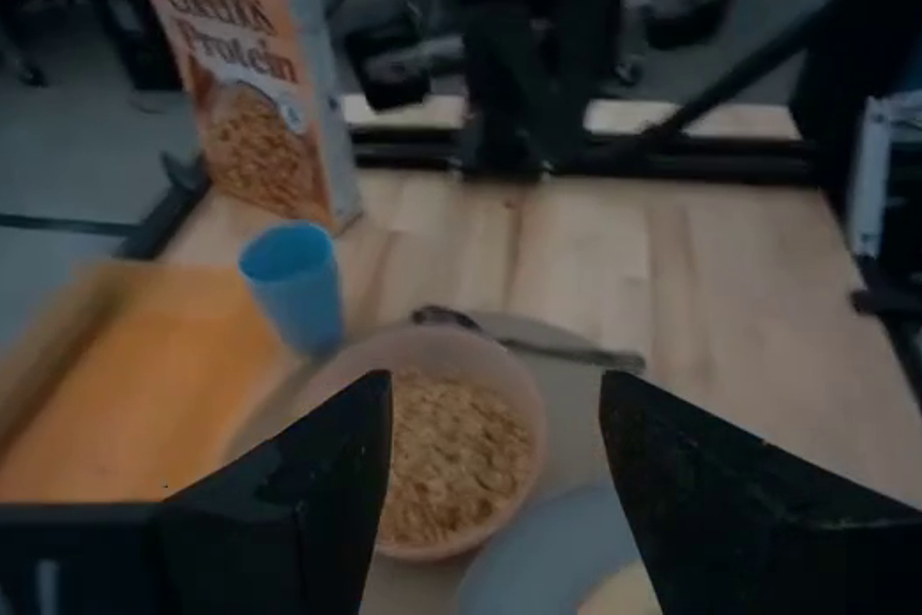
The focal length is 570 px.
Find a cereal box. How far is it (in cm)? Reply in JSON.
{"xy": [244, 23], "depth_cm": 51.6}
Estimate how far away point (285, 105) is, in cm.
56.0
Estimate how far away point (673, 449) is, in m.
0.079
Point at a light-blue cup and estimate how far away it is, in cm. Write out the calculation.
Position in the image: (287, 262)
Edge pixels: (263, 310), (336, 271)
Apparent size = sqrt((336 - 263)^2 + (310 - 271)^2) = 83 px
Real size ≈ 6.7 cm
Depth = focal length * real size / apparent size = 570 * 6.7 / 83 = 46.0 cm
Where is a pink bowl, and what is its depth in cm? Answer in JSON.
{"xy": [433, 349], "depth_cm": 45.3}
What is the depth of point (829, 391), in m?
0.461
